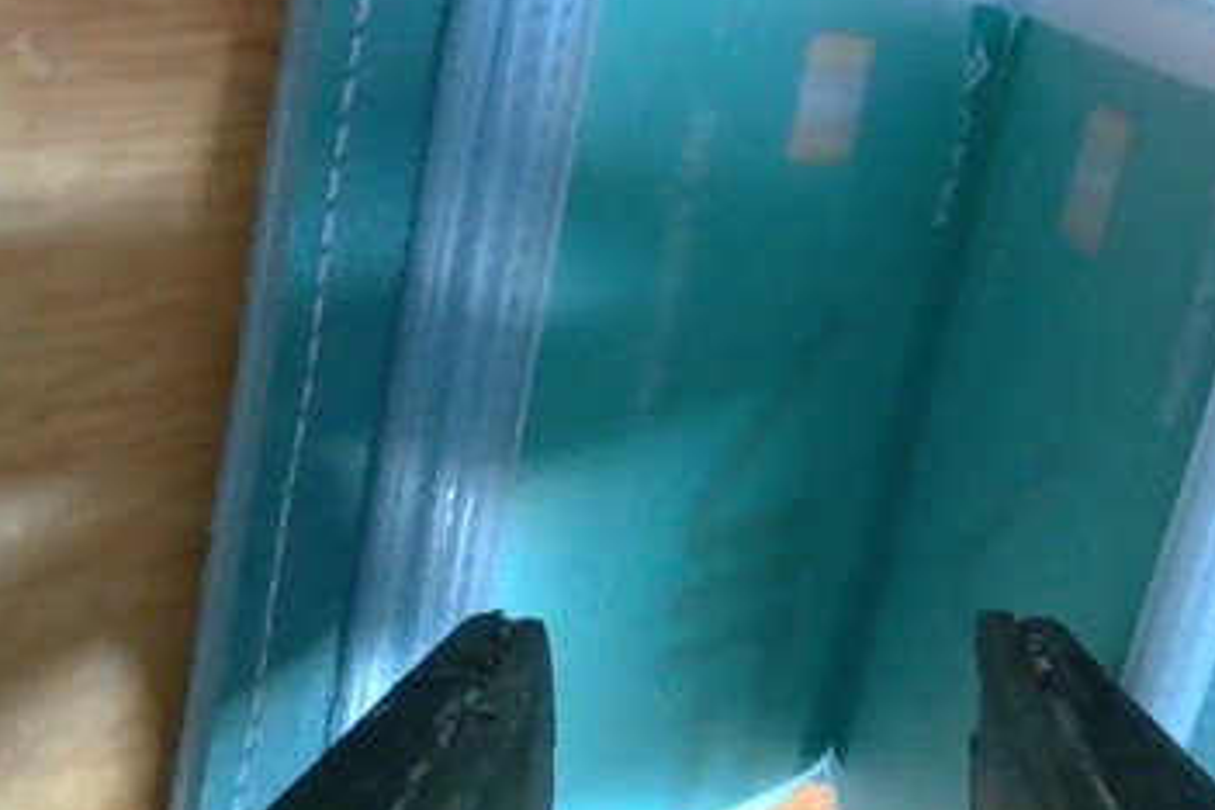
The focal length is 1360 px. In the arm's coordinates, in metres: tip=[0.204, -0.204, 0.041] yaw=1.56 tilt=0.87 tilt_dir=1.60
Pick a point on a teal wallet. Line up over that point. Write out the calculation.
Teal wallet: at (790, 264)
Going straight down, the gripper lands at: (596, 586)
Error right in the picture ≈ 0.022 m
Error up in the picture ≈ 0.021 m
Picture right, in the arm's axes = (cos(yaw), sin(yaw)) = (cos(1.56), sin(1.56)) = (0.011, 1.000)
Picture up, in the arm's axes = (-sin(yaw), cos(yaw)) = (-1.000, 0.011)
Move = error right × picture right + error up × picture up = 0.022 × (0.011, 1.000) + 0.021 × (-1.000, 0.011) = (-0.021, 0.022) m
Target = tip + move = (0.204, -0.204) + (-0.021, 0.022) = (0.183, -0.182) m
Distance to move = √((-0.021)² + 0.022²) = 0.030 m
Lined up already (within 0.02 m)? 0.030 ≥ 0.02, so no
